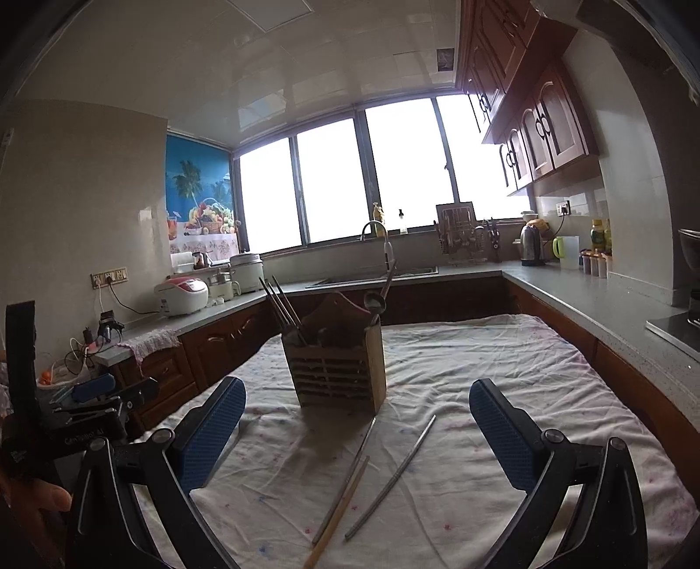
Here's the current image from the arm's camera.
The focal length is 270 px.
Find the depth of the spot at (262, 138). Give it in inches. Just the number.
87.2
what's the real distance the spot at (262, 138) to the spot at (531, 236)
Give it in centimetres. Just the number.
247.2
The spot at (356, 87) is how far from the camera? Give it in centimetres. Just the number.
166.9
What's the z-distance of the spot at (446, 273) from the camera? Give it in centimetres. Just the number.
141.1
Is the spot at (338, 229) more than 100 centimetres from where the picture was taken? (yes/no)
yes
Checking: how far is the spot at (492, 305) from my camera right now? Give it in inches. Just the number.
51.0
